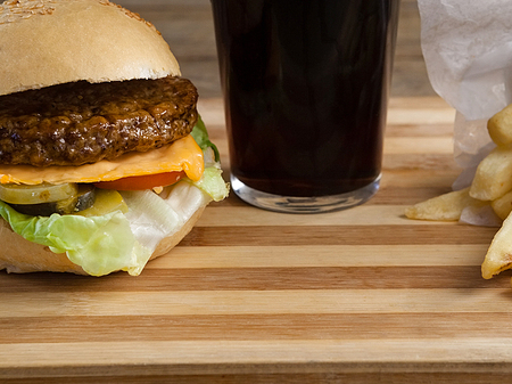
How far from the camera would you say the point at [58, 247] is? 484 millimeters
does the camera sit more than 260 millimeters from the point at [321, 319]
Answer yes or no. yes
how far is it the tomato slice at [140, 181] to the french fry at [503, 168] 137 millimeters
From the camera, how far is the tomato slice at [140, 181]? 506 millimeters
Could you check which is nearer to the camera, the glass base or the point at [267, 369]? the point at [267, 369]
At what distance from the camera does the french fry at [503, 168] appear? 507 millimeters
Please verify whether the lens is less than 900 millimeters from the point at [7, 171]. Answer yes or no. yes
